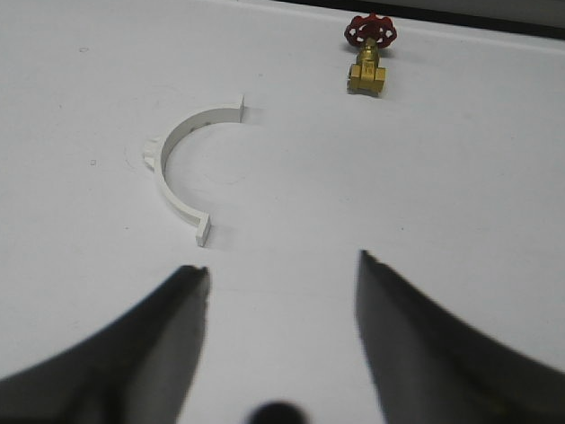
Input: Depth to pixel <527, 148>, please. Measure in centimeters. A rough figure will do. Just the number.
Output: 42
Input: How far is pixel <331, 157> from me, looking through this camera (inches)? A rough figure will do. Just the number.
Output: 16
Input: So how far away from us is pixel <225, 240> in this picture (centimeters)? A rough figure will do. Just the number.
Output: 36
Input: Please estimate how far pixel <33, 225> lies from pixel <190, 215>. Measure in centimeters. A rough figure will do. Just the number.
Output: 13
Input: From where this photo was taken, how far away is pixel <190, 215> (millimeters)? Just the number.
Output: 356
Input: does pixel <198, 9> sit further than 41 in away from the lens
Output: No
